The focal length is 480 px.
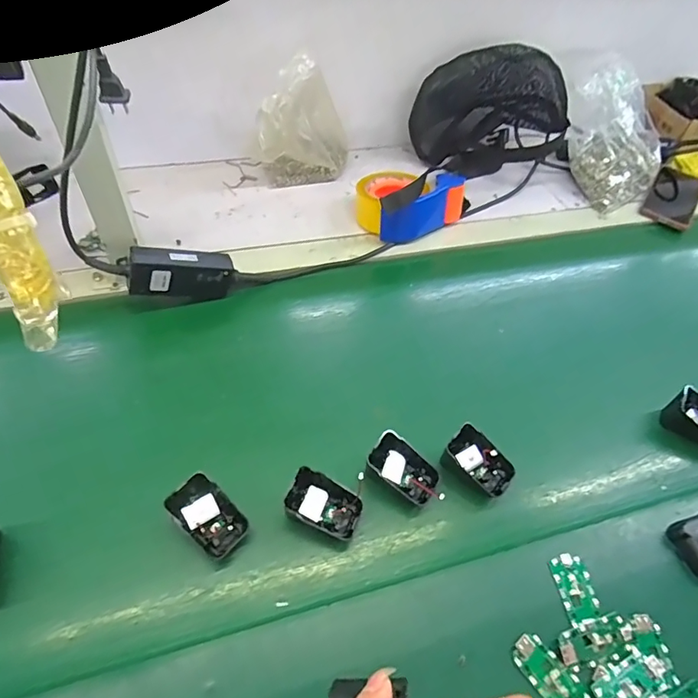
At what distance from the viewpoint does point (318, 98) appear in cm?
71.4

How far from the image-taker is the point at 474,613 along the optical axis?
0.400 m

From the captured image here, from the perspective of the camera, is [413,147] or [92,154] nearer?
[92,154]

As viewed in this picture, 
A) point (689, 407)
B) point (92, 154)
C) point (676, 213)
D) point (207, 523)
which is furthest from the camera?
point (676, 213)

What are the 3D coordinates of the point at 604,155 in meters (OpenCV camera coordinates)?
(0.421, -0.319, 0.798)

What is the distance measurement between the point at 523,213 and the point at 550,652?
2.001 ft

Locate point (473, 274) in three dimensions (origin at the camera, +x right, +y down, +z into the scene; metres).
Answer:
(0.175, -0.105, 0.681)

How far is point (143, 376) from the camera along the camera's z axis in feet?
1.722

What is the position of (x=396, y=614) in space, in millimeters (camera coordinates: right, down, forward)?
(39, 215, 392)

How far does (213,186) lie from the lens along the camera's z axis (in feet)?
2.503

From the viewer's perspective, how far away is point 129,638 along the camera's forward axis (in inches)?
14.83

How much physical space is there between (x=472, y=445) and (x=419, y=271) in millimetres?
273

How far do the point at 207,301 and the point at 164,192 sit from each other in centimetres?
24.6

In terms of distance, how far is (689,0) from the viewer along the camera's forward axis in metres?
1.094

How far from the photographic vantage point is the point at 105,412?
1.626ft

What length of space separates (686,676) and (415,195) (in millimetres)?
582

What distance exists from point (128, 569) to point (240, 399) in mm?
195

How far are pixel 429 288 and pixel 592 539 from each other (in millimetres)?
357

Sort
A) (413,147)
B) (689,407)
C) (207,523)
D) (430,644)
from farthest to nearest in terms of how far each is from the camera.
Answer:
1. (413,147)
2. (689,407)
3. (207,523)
4. (430,644)

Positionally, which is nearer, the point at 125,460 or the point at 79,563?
the point at 79,563

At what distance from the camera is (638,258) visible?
2.699ft

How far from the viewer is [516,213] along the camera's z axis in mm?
772

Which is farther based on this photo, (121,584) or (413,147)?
(413,147)
